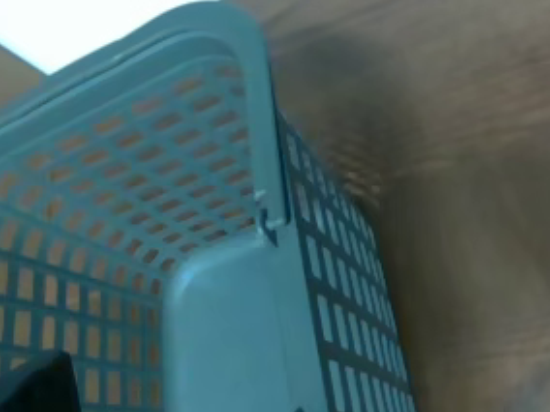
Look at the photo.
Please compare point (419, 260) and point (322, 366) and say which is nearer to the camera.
Point (322, 366).
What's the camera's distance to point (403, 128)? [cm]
About 60.0 centimetres.
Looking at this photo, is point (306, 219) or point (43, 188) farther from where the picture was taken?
Point (43, 188).
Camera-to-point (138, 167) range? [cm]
About 50.0 centimetres.
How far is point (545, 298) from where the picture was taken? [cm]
About 48.8 centimetres.
